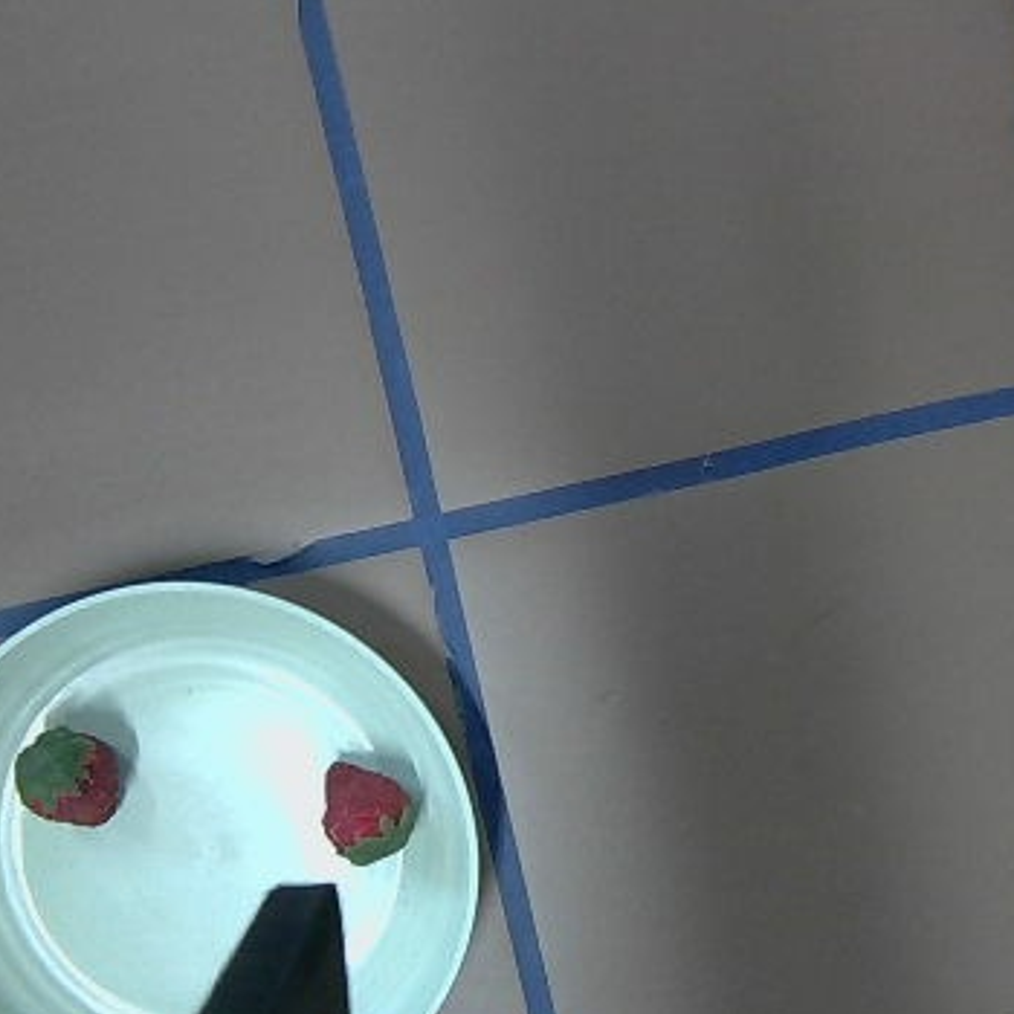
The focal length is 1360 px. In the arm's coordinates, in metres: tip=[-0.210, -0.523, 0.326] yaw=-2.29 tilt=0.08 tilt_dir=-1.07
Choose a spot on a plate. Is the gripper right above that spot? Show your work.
Plate: at (198, 911)
Spot straight below the gripper: (681, 575)
Gap right in the picture ≈ -0.176 m
Gap up in the picture ≈ -0.117 m
Picture right, in the arm's axes = (cos(yaw), sin(yaw)) = (cos(-2.29), sin(-2.29)) = (-0.659, -0.752)
Picture up, in the arm's axes = (-sin(yaw), cos(yaw)) = (0.752, -0.659)
Move = gap right × picture right + gap up × picture up = -0.176 × (-0.659, -0.752) + (-0.117) × (0.752, -0.659) = (0.028, 0.209) m
Goal = tip + move = (-0.210, -0.523) + (0.028, 0.209) = (-0.182, -0.314) m
Distance to move = √(0.028² + 0.209²) = 0.211 m
Lined up (within 0.02 m)? 0.211 ≥ 0.02, so no
